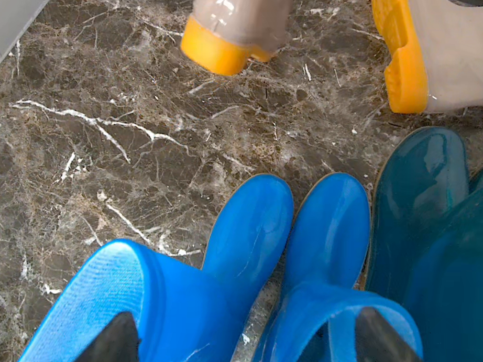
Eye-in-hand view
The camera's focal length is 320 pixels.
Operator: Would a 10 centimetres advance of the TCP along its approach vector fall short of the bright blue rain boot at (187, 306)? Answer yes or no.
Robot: no
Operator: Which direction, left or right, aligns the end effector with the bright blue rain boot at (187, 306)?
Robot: That's left.
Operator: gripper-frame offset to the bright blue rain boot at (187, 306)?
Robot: Shift 3.3 centimetres left, 6.5 centimetres down and 5.7 centimetres forward.
